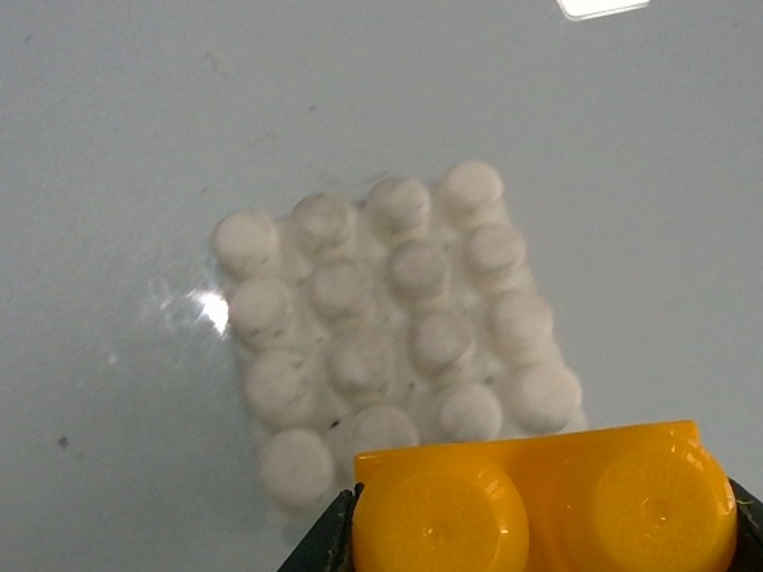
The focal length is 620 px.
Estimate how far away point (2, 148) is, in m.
0.29
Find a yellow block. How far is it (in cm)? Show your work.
Location: (604, 521)
Opposite edges: (354, 546), (734, 509)
Size in the image = sqrt((734 - 354)^2 + (546 - 509)^2) = 382 px
Real size ≈ 5.5 cm
Distance = focal length * real size / size in the image = 620 * 5.5 / 382 = 8.9 cm
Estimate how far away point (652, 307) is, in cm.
27.5
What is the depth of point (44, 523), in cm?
22.9
